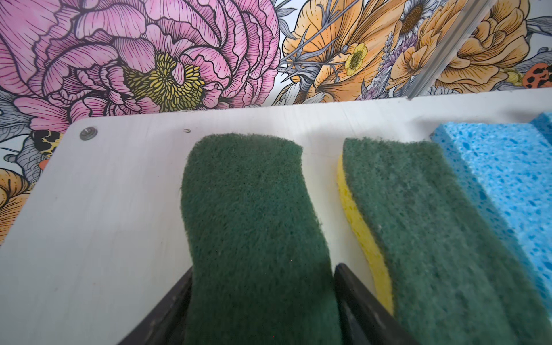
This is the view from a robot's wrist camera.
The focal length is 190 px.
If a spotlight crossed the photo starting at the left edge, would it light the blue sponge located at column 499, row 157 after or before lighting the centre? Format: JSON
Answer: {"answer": "after"}
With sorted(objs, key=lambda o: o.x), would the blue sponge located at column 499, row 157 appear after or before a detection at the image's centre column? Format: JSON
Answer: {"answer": "after"}
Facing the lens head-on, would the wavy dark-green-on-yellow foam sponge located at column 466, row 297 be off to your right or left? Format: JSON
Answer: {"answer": "left"}
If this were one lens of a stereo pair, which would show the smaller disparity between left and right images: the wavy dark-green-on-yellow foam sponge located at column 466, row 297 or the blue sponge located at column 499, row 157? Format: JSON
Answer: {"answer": "the blue sponge"}
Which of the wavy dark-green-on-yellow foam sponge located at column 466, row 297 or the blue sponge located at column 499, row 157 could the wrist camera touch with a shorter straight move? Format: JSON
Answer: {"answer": "the wavy dark-green-on-yellow foam sponge"}
